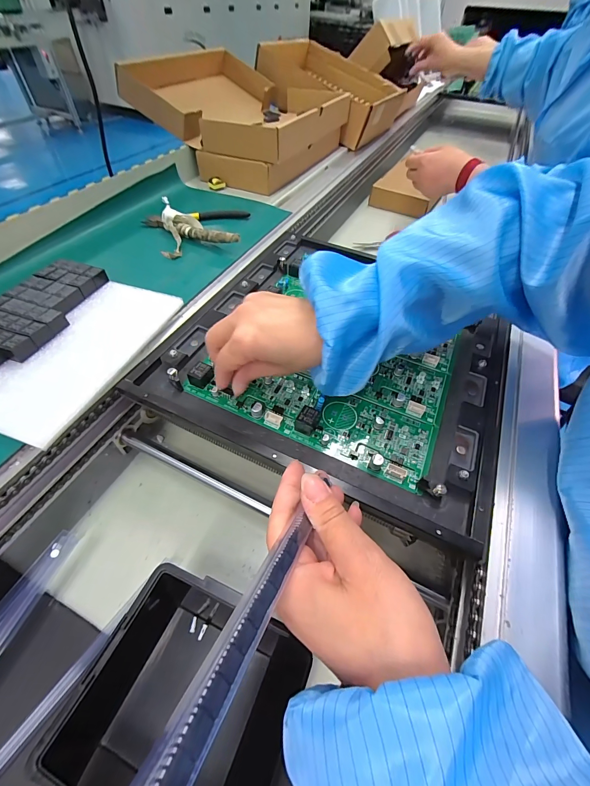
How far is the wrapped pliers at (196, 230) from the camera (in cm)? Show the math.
Opposite edges: (143, 222), (238, 241)
Physical size across the line of sight ≈ 13.6 cm
Size in the image = √((238 - 143)² + (241 - 222)²) = 97 px
Focal length ≈ 330 px
Distance from the camera = focal length × physical size / size in the image = 330 × 13.6 / 97 = 46.3 cm
